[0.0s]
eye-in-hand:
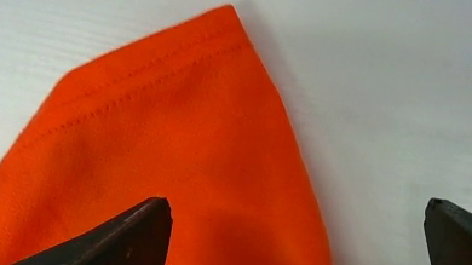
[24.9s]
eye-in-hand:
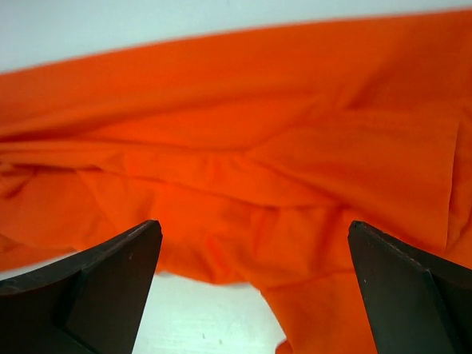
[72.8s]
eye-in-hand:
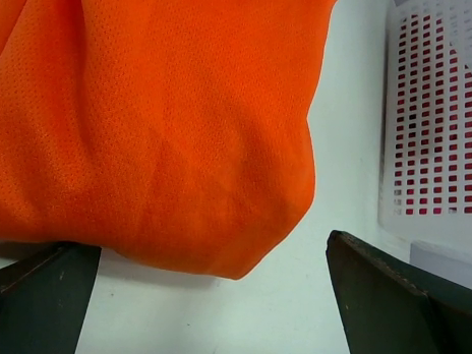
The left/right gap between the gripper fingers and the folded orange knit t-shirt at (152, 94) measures 0.7 inches to the left.
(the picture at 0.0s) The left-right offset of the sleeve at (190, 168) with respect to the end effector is 1.5 inches to the left.
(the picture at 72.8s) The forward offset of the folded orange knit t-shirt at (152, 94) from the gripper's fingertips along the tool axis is 0.7 inches.
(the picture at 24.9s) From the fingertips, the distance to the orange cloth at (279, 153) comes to 4.9 inches.
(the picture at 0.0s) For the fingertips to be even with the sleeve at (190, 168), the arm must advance 1.0 inches.
